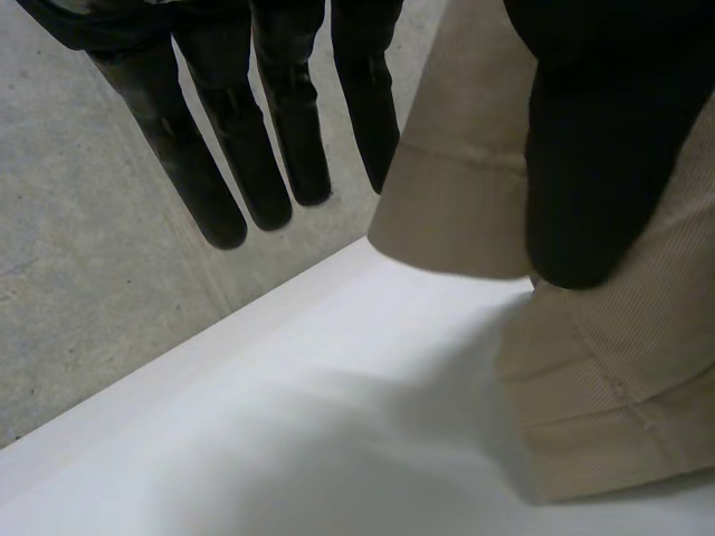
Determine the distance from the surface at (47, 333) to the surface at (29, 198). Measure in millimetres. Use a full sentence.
The surface at (47, 333) and the surface at (29, 198) sit about 133 millimeters from each other.
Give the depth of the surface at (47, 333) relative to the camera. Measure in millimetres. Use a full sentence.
From the look of it, the surface at (47, 333) is 424 millimeters from the camera.
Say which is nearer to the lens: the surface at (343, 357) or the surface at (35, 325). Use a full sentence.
Looking at the surface at (343, 357) and the surface at (35, 325), the camera sits closer to the surface at (343, 357).
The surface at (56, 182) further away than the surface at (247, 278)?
no
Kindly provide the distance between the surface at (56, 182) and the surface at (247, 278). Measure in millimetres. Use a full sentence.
Measured point to point, the surface at (56, 182) and the surface at (247, 278) are 223 millimeters apart.
